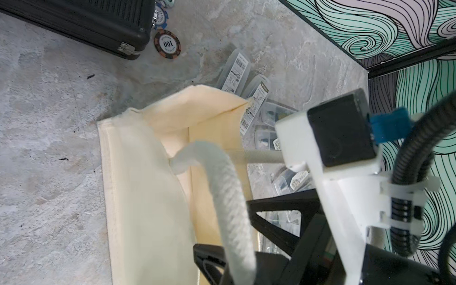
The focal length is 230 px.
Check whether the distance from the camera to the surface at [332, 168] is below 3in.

No.

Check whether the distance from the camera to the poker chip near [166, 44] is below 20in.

Yes.

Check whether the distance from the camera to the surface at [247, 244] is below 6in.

Yes.

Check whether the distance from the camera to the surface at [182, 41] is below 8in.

No.

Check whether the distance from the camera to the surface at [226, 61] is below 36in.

Yes.

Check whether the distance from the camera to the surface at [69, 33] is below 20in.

Yes.

